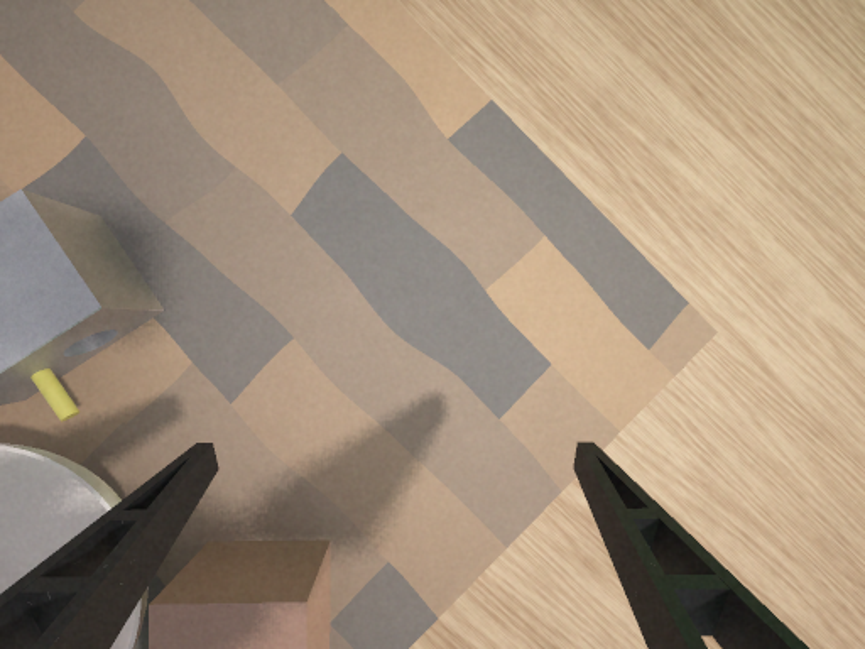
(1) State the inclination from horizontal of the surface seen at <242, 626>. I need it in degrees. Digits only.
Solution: 0
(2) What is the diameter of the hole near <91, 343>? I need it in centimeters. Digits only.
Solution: 2.0
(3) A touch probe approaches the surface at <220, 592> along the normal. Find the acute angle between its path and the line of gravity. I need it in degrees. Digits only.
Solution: 90
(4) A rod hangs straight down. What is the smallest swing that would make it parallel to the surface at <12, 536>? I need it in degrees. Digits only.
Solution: 90
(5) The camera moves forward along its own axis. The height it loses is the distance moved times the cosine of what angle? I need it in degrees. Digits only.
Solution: 2
